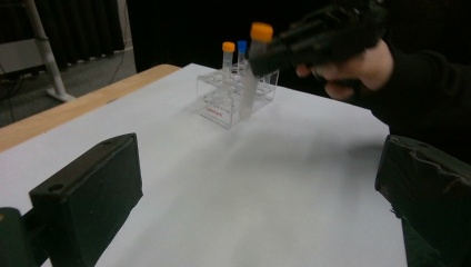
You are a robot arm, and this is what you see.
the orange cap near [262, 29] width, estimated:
2.1 cm
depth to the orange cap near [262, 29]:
23.7 cm
